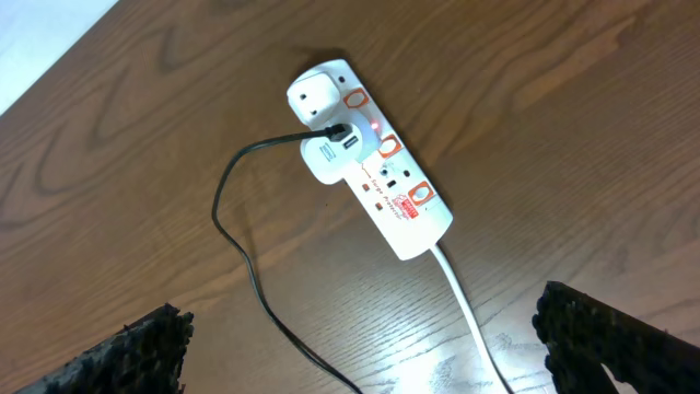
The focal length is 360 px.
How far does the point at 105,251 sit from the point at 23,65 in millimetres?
235

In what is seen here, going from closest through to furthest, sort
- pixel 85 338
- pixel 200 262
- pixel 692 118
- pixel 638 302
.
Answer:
1. pixel 692 118
2. pixel 638 302
3. pixel 200 262
4. pixel 85 338

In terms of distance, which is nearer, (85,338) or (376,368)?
(376,368)

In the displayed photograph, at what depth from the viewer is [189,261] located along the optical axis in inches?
16.62

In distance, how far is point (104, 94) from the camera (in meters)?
0.420

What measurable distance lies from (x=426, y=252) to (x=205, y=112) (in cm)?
28.6

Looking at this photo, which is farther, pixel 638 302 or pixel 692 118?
pixel 638 302

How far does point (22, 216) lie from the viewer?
465 mm

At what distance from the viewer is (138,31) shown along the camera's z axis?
0.403m

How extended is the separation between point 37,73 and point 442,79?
0.480 m

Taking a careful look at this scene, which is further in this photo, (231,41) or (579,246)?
(231,41)

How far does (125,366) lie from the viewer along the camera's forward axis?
6.8 cm

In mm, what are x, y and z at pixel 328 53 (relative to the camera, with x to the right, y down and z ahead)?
(-18, -146, 363)

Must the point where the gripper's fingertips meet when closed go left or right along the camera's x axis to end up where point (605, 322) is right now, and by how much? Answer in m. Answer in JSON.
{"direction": "right", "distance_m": 0.053}

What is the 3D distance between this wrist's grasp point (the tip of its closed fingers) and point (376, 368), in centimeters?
33.5

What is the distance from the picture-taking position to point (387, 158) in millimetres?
338

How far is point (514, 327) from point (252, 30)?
412mm

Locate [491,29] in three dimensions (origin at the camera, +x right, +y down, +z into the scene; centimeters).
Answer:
(13.7, -15.7, 33.2)

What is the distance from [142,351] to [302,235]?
0.317m

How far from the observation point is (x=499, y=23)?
331 millimetres

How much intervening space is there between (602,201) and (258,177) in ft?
1.124

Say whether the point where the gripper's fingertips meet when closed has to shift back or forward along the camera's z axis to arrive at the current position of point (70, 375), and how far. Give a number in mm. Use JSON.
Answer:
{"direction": "back", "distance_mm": 34}

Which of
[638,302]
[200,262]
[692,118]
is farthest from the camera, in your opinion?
[200,262]

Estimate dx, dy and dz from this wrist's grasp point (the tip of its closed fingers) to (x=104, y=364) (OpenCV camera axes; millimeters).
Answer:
(-44, -4, -31)

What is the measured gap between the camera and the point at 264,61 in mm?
378

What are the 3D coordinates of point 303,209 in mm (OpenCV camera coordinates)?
(-47, 15, 386)

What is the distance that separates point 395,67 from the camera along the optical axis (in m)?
0.353
